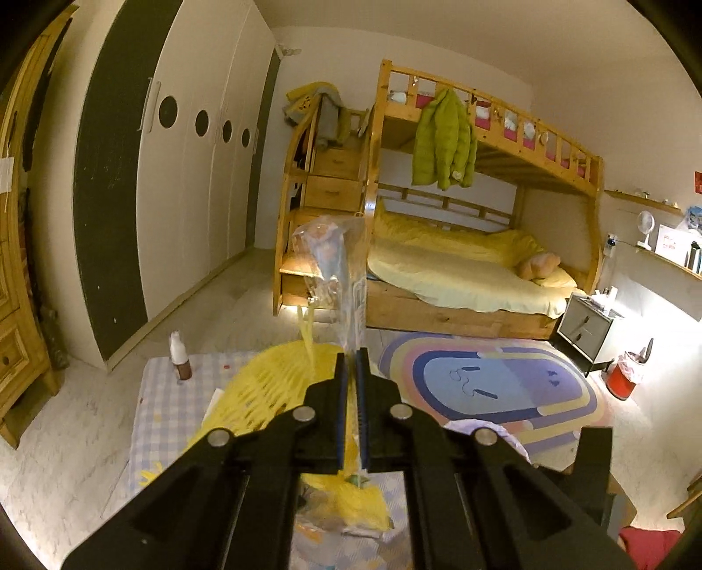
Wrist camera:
What's the depth of the point at <176, 154> in this frame? In metres, please. Answer: 1.07
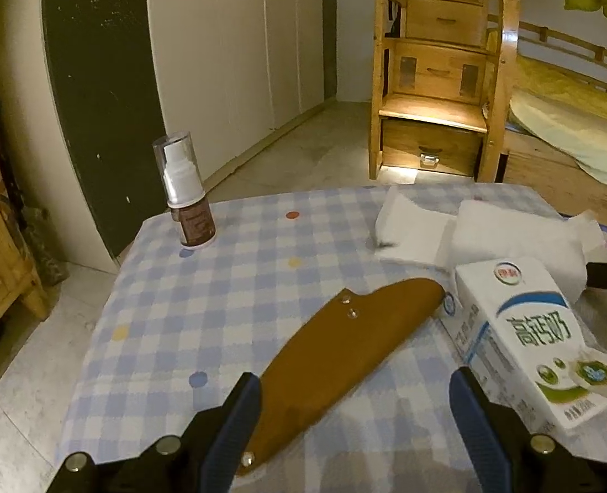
What's the depth of the point at <181, 236> in this frame? In metres, please. Answer: 0.28
